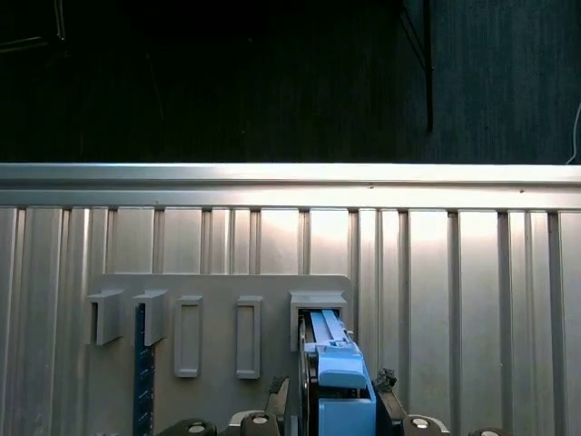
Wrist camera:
Prompt: Which is further off, the blue carrier located at [338, 376] or the spot at [493, 112]?
Response: The spot at [493, 112].

Prompt: I need to know: is the spot at [442, 112] nearer the camera than the spot at [209, 226] is? True or false?
Response: False.

Prompt: Measure how far the blue carrier located at [338, 376] and the spot at [489, 371] are from each other.
Response: 0.222 metres.

Prompt: What is the distance between the spot at [516, 351] and the spot at [493, 112], measured point to point?
Response: 0.990 metres.

